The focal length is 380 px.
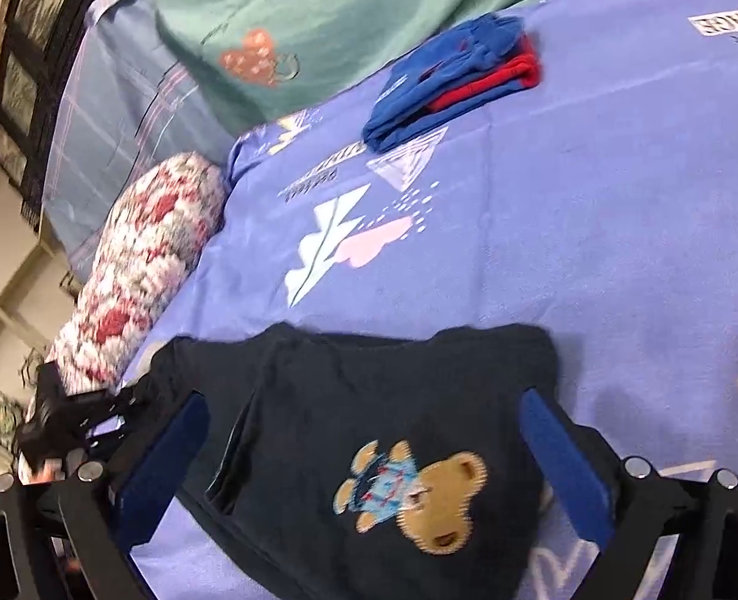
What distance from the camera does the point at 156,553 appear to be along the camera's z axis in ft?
0.74

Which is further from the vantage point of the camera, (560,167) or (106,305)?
(106,305)

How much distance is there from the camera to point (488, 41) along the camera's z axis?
31.9cm

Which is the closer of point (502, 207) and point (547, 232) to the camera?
point (547, 232)

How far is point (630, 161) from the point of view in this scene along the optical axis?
204mm

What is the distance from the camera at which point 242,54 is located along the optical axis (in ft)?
1.98

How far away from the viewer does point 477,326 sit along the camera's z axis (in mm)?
218

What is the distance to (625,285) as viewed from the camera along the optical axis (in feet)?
0.55

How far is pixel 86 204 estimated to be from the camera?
113.4 centimetres

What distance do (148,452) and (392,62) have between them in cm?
66.5

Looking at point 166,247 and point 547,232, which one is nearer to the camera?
point 547,232

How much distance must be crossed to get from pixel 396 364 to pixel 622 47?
383 millimetres

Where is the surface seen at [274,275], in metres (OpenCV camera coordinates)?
(-0.117, -0.030, 0.451)

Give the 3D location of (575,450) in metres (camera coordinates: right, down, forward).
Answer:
(0.050, 0.037, 0.077)

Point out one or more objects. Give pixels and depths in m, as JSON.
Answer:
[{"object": "purple patterned bedsheet", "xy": [646, 228], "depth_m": 0.173}, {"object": "floral pillow", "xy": [135, 277], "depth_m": 0.635}, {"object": "dark navy pants", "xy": [372, 435], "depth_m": 0.184}]

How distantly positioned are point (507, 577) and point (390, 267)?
0.815ft

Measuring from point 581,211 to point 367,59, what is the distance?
0.54m

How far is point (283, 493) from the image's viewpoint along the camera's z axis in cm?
19.5
